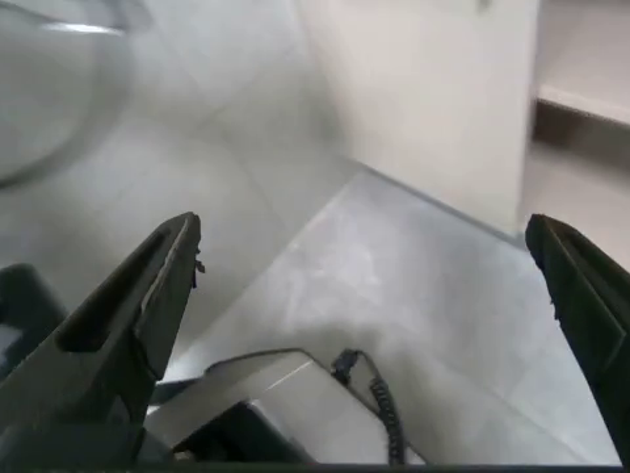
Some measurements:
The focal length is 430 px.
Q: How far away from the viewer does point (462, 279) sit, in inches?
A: Maybe 32.5 in.
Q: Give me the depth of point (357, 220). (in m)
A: 0.992 m, roughly.
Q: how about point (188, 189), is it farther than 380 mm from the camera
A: Yes
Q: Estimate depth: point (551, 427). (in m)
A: Roughly 0.643 m from the viewpoint.
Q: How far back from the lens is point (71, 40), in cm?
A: The depth is 53.9 cm.
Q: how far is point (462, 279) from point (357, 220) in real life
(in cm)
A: About 27.8 cm apart.
